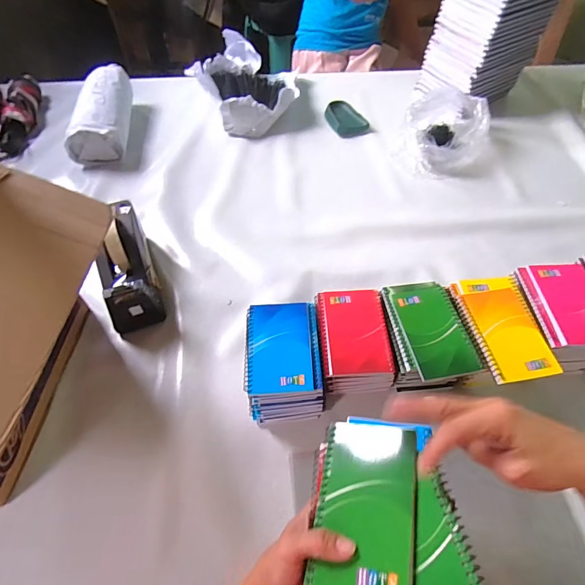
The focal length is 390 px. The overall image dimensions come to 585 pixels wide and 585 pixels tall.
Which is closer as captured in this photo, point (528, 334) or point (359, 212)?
point (528, 334)

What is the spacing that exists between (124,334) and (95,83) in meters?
0.574

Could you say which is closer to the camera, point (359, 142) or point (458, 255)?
point (458, 255)

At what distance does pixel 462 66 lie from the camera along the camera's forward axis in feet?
2.802

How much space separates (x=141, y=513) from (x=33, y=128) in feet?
2.809

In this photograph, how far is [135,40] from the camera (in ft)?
5.154

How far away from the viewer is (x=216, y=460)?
0.492 meters

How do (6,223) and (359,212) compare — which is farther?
(359,212)

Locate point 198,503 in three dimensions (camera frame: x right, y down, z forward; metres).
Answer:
(-0.113, 0.254, 0.464)

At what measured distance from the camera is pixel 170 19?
134.5 cm

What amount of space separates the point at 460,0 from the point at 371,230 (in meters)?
0.529

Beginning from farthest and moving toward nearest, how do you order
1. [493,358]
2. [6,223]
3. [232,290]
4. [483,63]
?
[483,63]
[232,290]
[493,358]
[6,223]

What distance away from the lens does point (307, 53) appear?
44.65 inches

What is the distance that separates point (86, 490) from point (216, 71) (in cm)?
93.2

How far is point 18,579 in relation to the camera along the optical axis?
42.7 cm

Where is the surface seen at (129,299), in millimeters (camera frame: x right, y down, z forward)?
(-235, 10, 554)

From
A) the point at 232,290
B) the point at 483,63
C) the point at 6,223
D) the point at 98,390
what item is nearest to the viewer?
the point at 6,223

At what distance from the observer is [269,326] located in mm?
518

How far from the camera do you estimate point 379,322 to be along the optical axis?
52.8 centimetres

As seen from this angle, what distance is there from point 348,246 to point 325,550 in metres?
0.497

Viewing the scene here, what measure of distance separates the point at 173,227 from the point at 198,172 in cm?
15.5

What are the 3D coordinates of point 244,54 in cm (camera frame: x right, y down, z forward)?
(-11.9, -59.6, 96.4)

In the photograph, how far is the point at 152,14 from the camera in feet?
4.305
